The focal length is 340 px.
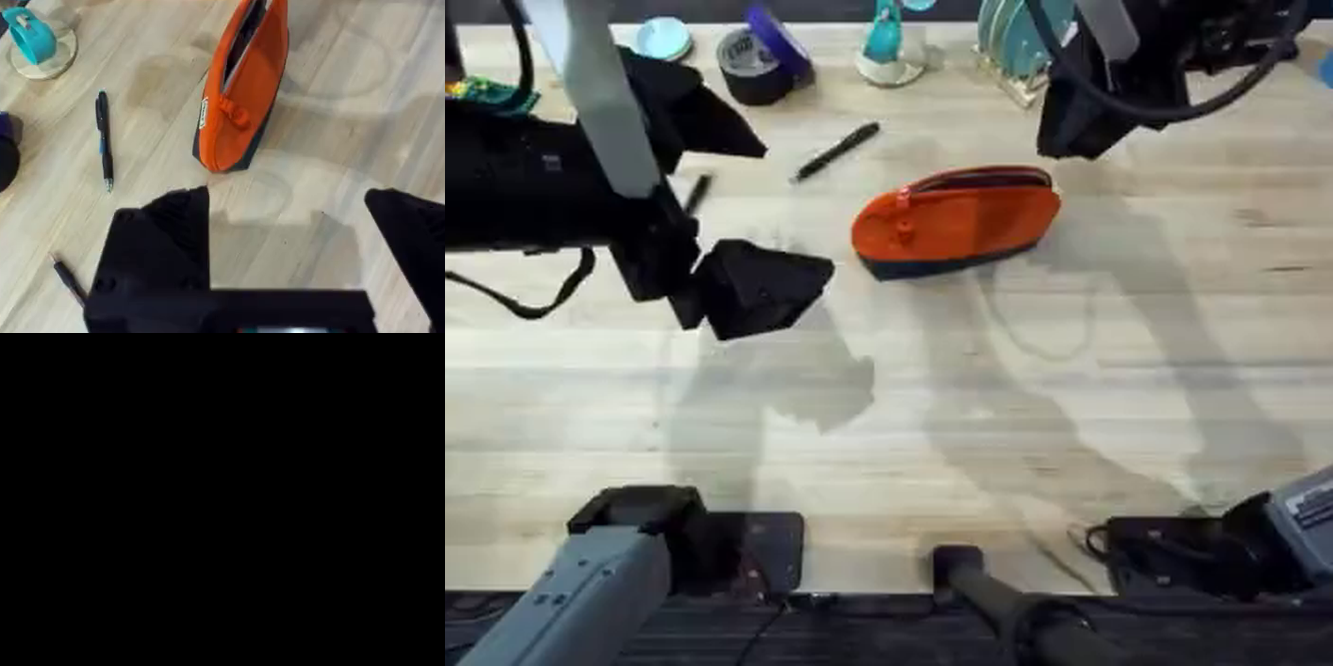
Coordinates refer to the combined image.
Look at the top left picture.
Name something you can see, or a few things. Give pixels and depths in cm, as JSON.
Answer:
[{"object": "bag", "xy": [242, 87], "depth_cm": 37.5}]

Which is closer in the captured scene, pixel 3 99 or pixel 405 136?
pixel 405 136

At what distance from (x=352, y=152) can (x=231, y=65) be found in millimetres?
190

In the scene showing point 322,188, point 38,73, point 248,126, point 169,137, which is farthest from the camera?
point 38,73

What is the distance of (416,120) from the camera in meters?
0.444

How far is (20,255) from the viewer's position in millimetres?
433

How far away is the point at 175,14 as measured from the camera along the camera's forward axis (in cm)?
50.8

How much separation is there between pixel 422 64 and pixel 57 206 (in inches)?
20.32

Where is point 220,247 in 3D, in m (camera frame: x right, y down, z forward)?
(-0.003, 0.100, 0.419)

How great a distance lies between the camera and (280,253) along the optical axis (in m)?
0.413

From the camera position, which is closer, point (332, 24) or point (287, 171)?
point (287, 171)

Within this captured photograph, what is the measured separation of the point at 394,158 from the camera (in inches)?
17.06

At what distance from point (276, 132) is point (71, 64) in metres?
0.314

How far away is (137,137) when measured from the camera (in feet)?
1.519

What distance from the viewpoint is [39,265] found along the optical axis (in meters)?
0.428

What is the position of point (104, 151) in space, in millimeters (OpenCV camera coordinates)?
(-157, -21, 452)

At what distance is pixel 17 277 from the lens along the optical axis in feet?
1.398

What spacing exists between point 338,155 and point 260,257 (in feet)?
0.528
